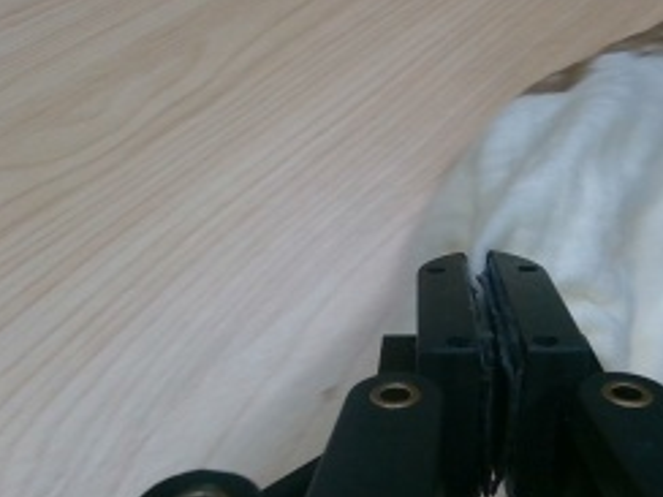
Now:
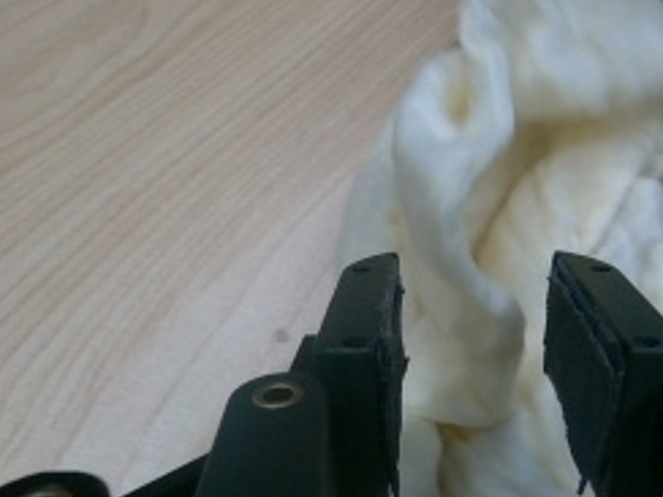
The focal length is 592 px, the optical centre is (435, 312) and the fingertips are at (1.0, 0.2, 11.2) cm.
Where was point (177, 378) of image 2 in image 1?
[224, 432]
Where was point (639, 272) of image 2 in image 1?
out of view
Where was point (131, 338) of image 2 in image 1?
[179, 386]
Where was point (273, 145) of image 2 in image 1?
[327, 191]
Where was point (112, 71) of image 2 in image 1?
[167, 103]
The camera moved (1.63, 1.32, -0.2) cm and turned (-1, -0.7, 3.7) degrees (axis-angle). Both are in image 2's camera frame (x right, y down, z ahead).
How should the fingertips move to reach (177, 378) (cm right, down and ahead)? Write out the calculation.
Match in image 1: (224, 432)
Lens distortion: small
Without the rotation = (224, 432) rotated by (1, 0.7, -3.7) degrees = (241, 434)
Shift in x = 241 - 177 = 64 px
Pixels from centre = 241 - 435 = -194 px
Depth = (focal length * move right - pixels from centre * move ahead) / shift = (592 * 1.63 - (-194) * (-0.2)) / 64 = (964.96 - 38.8) / 64 = 926.16 / 64 = 14.5 cm
Right of the camera = (x - centre x) * depth / focal length = (177 - 435) * 14.5 / 592 = -6.3 cm
Down from the camera = (y - centre y) * depth / focal length = (378 - 312) * 14.5 / 592 = 1.6 cm
Offset = (right, down, depth) - fingertips = (-6.3, 1.6, 14.5) - (1.0, 0.2, 11.2) = (-7.3, 1.4, 3.3) cm
Between the fingers? no
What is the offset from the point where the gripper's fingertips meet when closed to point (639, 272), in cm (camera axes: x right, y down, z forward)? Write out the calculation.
Match in image 1: out of view, so can't triangulate
Estimated depth ~ 14.8 cm
Right of the camera = (x - centre x) * depth / focal length = (639 - 435) * 14.8 / 592 = 5.1 cm
Down from the camera = (y - centre y) * depth / focal length = (272 - 312) * 14.8 / 592 = -1.0 cm
Offset = (right, down, depth) - fingertips = (5.1, -1.0, 14.8) - (1.0, 0.2, 11.2) = (4.1, -1.2, 3.6) cm
Between the fingers? no
